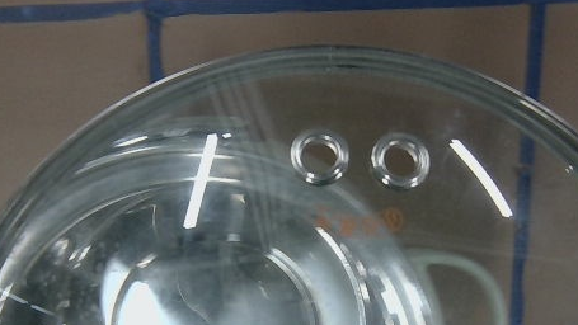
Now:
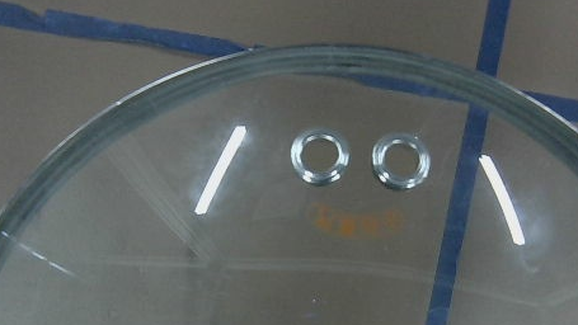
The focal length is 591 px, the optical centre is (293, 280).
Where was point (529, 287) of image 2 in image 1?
out of view
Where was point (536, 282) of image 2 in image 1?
out of view
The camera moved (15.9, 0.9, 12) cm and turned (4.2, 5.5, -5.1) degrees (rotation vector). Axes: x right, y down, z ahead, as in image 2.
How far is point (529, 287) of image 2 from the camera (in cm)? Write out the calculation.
Same point in image 1: out of view, so can't triangulate
Depth ≈ 28.0 cm
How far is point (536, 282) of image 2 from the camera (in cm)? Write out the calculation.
Same point in image 1: out of view, so can't triangulate
Depth ≈ 27.8 cm
